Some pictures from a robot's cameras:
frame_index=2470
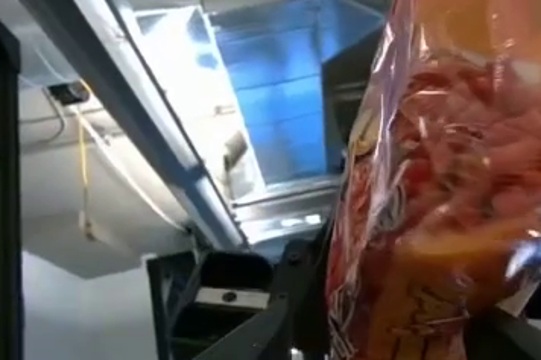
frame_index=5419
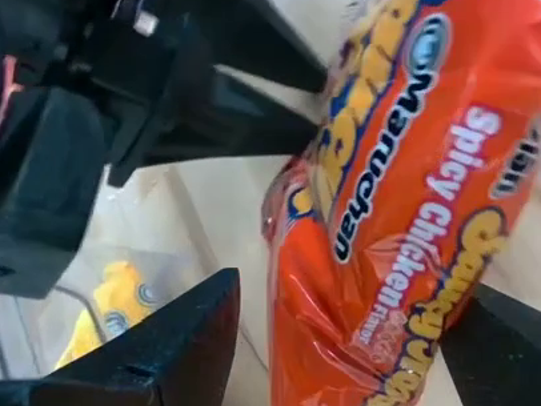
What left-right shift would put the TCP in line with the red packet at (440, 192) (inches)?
0.6 inches right
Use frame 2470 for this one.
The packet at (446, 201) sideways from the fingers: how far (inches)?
0.3 inches right
